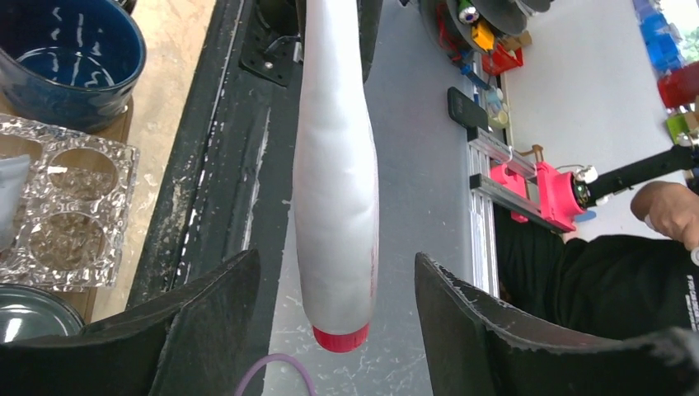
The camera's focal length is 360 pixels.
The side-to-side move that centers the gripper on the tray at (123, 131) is 8.3in to the left.
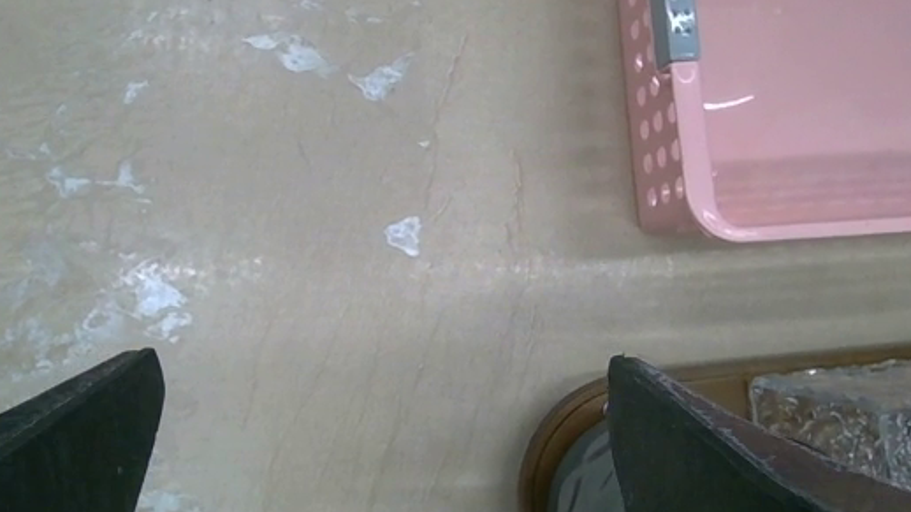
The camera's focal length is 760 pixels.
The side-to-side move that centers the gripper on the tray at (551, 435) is 2.4in to the right.
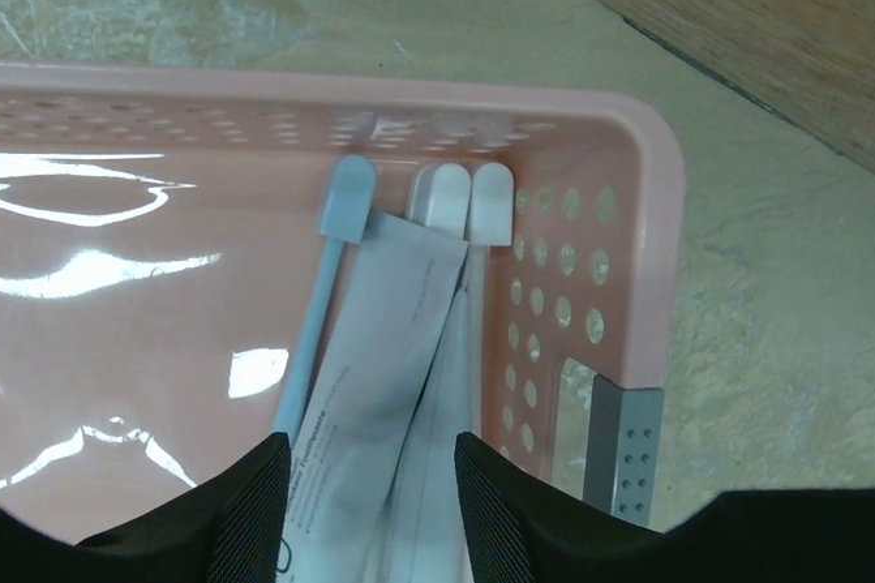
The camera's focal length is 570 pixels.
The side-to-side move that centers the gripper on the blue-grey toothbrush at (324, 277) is 0.7in to the left.
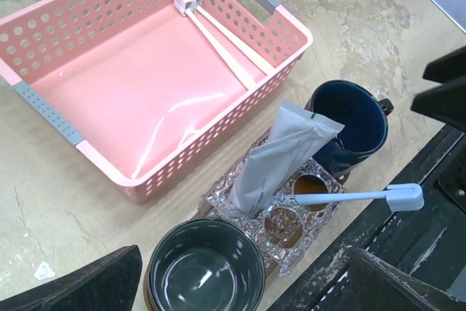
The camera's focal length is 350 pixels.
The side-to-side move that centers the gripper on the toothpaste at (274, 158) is 0.6in to the right.
